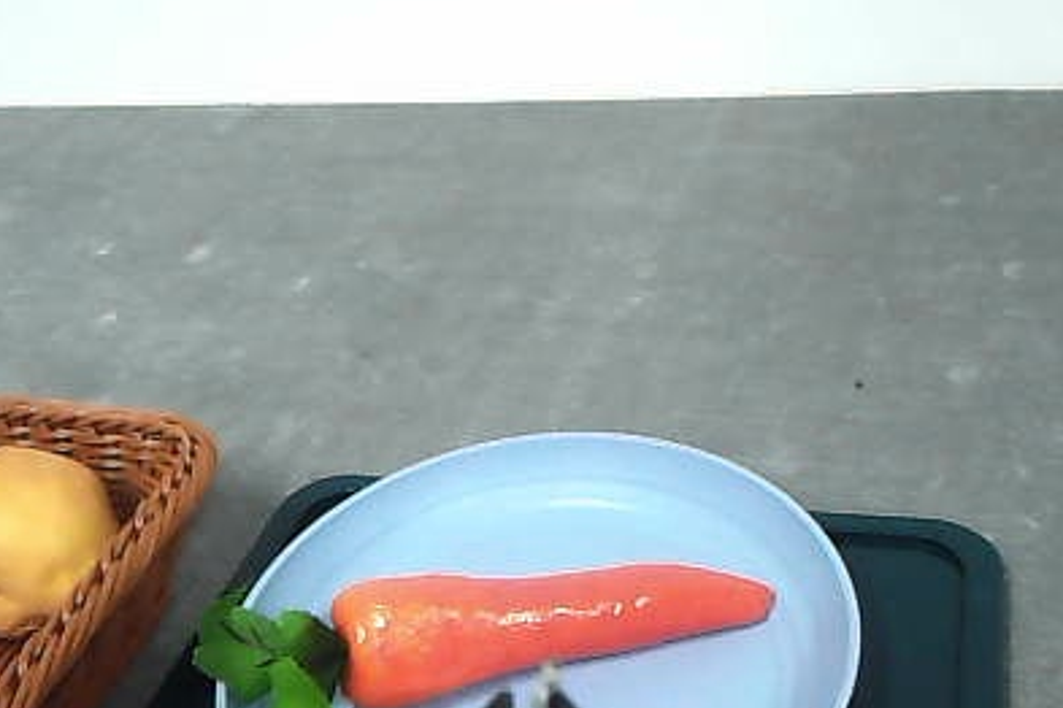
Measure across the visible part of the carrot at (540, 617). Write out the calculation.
Real span ≈ 13.3 cm
Opposite edges: (346, 650), (760, 581)
Span in pixels = √((760 - 346)² + (650 - 581)²) = 420 px
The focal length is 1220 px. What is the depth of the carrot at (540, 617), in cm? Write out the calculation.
Distance from the camera = focal length · real span / span in pixels = 1220 · 13.3 / 420 = 38.6 cm
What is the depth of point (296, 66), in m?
0.818
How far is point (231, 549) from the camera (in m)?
0.478
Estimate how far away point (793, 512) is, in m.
0.396
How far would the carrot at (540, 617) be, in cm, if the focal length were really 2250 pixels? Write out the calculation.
Distance from the camera = focal length · real span / span in pixels = 2250 · 13.3 / 420 = 71.2 cm
